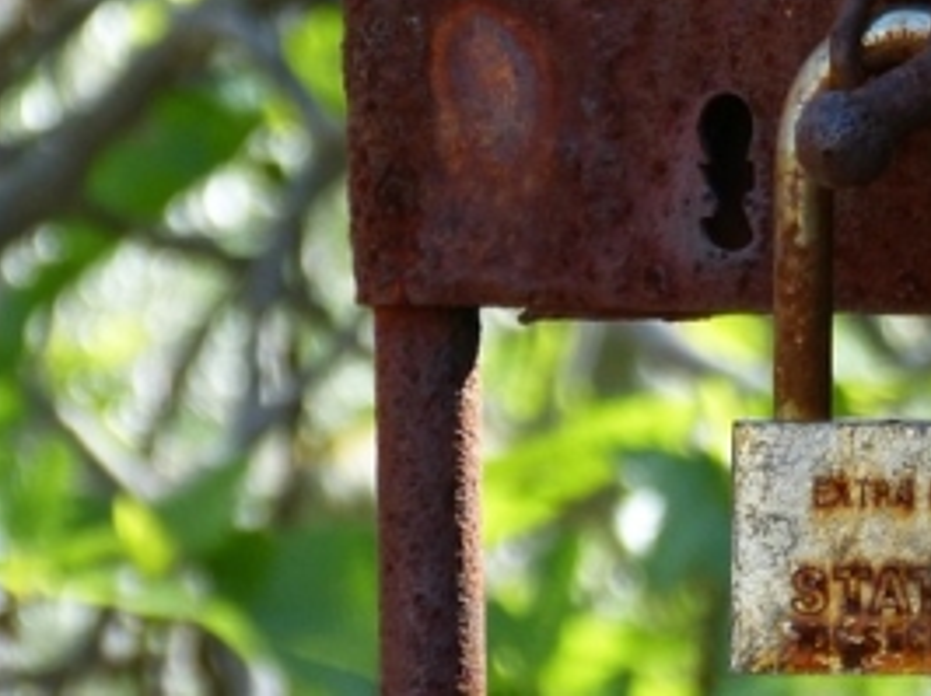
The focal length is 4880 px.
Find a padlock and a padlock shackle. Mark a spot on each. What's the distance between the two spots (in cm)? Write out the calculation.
Padlock: at (915, 487), depth ≈ 68.4 cm
Padlock shackle: at (820, 239), depth ≈ 69.4 cm
Difference in the image plane ≈ 3.7 cm
Depth difference = 69.4 - 68.4 = 1.0 cm
Distance = sqrt(difference in the image plane^2 + depth difference^2) = sqrt(3.7^2 + 1.0^2) = 3.8 cm
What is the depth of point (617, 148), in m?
0.711
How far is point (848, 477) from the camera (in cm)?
68.5
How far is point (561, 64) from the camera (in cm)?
71.1
